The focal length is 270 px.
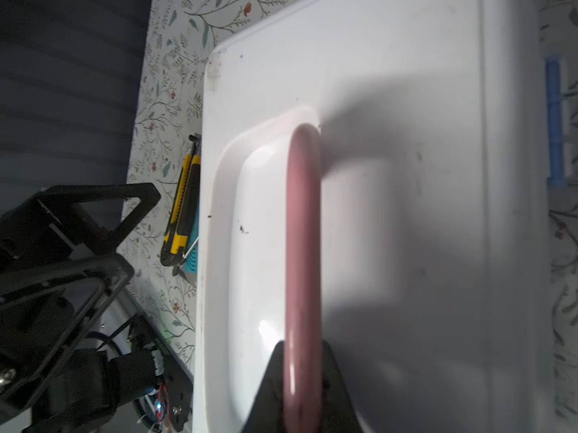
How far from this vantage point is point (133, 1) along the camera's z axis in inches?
22.04

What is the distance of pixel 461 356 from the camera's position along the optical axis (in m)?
0.072

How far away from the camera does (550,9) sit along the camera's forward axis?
0.147 m

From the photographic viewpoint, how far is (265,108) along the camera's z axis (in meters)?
0.122

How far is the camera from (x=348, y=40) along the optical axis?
0.096m

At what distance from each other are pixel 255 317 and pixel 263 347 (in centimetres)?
1.3

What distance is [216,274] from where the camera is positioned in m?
0.141

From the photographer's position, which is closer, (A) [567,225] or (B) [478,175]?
(B) [478,175]

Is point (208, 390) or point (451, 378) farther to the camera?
point (208, 390)

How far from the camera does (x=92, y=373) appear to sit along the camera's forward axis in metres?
0.381

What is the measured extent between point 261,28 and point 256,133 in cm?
4.7

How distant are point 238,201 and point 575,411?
206mm

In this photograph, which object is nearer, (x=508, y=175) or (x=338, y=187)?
(x=508, y=175)

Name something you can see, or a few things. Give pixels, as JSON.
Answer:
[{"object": "pink handle", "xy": [303, 215]}]

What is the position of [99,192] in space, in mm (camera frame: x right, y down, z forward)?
(-146, -18, 219)

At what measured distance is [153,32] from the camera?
0.532 metres

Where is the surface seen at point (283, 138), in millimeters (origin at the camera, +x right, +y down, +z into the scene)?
(-2, -33, 122)

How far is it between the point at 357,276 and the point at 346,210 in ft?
0.068
